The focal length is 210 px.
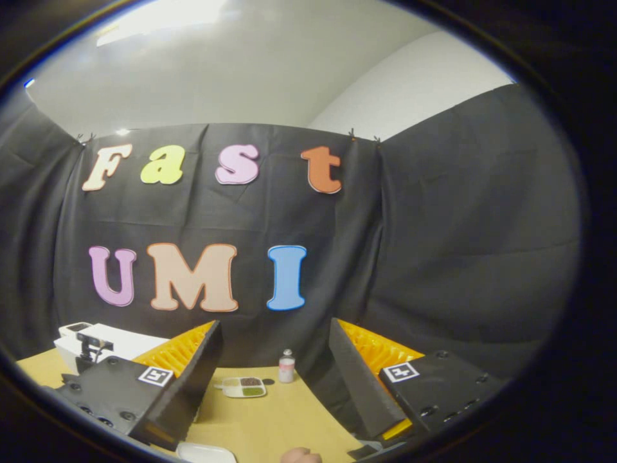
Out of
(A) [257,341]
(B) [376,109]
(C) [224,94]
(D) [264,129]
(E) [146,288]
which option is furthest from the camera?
(C) [224,94]

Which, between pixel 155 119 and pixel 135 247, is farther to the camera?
pixel 155 119

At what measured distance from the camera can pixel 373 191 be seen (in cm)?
104.5

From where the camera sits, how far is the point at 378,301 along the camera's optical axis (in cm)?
88.7

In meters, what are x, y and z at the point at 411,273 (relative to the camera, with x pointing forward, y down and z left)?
(0.775, 0.193, -0.441)

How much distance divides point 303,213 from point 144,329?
93.9 cm

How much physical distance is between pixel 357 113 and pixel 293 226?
149.3 cm

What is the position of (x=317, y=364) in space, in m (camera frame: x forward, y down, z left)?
(0.821, 0.742, -0.076)

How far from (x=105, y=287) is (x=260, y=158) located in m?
1.011

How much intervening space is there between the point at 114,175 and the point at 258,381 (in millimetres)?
1271

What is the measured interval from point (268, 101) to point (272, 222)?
6.949 feet

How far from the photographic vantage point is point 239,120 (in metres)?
2.291

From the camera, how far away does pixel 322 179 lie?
97.8cm

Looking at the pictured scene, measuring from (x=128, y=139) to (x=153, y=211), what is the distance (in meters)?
0.587

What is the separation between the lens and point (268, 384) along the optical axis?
583 millimetres

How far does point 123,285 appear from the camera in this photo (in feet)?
1.883

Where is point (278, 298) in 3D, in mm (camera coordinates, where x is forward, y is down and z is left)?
(808, 314, 117)

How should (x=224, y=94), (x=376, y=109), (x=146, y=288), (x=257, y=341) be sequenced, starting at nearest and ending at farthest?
(x=146, y=288), (x=257, y=341), (x=376, y=109), (x=224, y=94)

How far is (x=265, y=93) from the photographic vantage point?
73.03 inches

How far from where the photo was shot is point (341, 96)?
185.2 centimetres

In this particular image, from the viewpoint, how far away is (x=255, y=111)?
85.37 inches

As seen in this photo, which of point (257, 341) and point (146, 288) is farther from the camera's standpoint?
point (257, 341)

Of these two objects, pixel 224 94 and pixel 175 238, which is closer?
pixel 175 238
